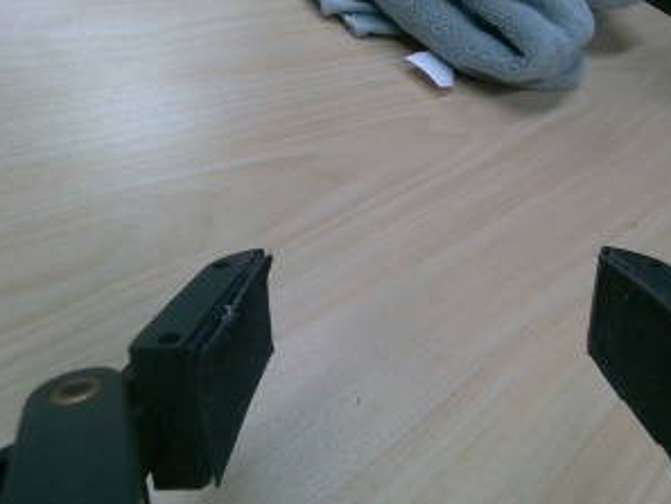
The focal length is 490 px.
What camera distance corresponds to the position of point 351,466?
13.9cm

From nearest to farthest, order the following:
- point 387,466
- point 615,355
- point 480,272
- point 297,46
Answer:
point 615,355, point 387,466, point 480,272, point 297,46

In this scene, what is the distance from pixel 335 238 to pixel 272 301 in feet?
0.127

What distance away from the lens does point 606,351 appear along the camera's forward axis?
9.1cm

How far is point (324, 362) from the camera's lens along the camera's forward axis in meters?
0.157

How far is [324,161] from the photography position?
0.715 ft

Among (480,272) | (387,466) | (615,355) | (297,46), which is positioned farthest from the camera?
(297,46)

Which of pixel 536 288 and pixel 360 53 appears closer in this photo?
pixel 536 288

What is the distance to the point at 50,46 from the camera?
0.229 meters

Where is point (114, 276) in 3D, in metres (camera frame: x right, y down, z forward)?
(-0.069, 0.008, 0.162)

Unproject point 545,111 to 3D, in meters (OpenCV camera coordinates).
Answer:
(0.132, -0.088, 0.294)

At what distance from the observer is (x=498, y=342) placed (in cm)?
17.6

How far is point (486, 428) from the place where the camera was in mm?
153

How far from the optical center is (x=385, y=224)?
20.2 cm

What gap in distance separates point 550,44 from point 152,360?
28.0 centimetres

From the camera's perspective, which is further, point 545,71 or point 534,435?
point 545,71

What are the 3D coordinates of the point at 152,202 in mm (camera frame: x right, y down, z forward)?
(-65, -18, 184)

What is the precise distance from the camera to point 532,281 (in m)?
0.199

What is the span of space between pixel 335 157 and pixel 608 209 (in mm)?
146

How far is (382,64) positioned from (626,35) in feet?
0.959

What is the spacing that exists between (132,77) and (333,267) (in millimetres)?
130

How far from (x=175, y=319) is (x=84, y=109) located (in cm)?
16.7
